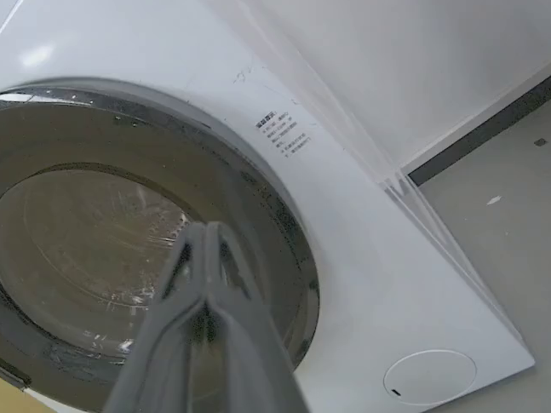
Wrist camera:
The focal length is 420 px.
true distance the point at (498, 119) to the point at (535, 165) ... 14.0 cm
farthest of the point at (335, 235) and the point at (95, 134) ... the point at (335, 235)
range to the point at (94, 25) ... 34.4 cm
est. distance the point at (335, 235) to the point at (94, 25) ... 30.9 cm
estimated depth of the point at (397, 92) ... 88.7 cm
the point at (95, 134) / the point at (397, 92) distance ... 68.3 cm
